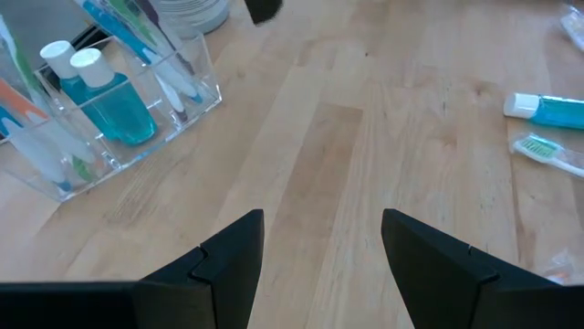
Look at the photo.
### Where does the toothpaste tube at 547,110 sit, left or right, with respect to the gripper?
right

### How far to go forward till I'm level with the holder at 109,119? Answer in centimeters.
about 14.5 centimeters

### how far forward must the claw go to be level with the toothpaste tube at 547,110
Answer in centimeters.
about 17.9 centimeters

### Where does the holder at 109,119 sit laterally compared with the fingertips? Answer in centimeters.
16.3 centimeters to the left

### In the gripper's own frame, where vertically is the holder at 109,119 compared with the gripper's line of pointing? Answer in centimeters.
1.0 centimeters up

